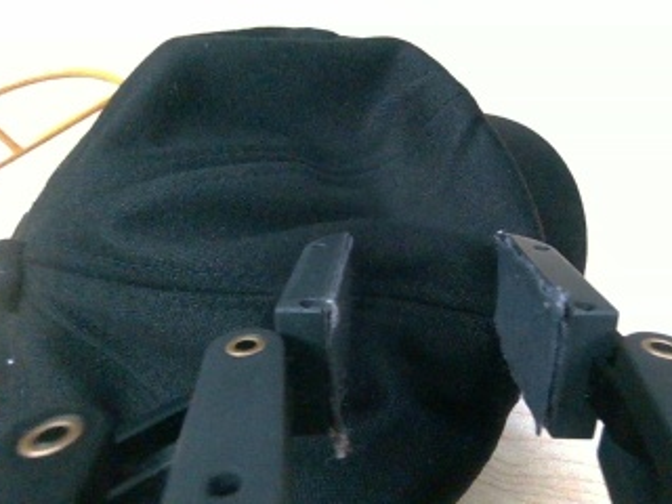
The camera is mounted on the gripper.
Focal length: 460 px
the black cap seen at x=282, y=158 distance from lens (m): 0.135
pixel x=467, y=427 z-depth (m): 0.106
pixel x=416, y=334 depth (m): 0.105
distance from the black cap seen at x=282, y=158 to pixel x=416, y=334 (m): 0.065
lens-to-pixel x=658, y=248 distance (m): 0.195
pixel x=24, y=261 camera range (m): 0.122
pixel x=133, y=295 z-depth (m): 0.106
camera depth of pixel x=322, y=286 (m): 0.081
